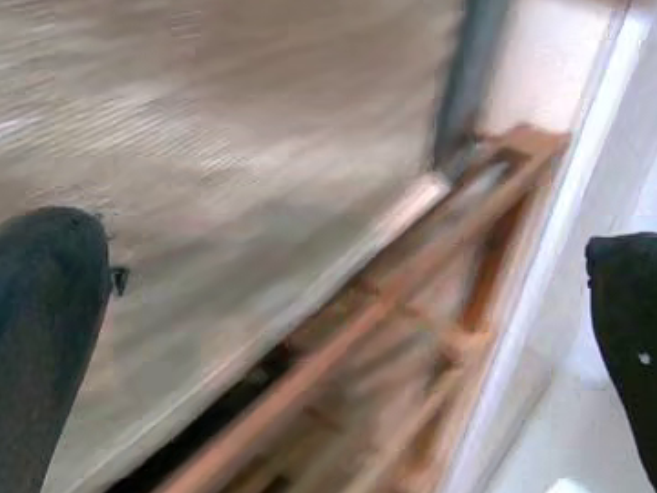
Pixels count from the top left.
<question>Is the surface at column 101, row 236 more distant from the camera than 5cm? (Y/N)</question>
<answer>Y</answer>
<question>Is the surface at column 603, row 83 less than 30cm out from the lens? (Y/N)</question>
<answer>N</answer>
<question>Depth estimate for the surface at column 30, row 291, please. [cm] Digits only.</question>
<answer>7.5</answer>
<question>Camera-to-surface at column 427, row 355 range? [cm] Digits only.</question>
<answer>61.6</answer>
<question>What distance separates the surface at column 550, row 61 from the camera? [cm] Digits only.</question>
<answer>51.3</answer>
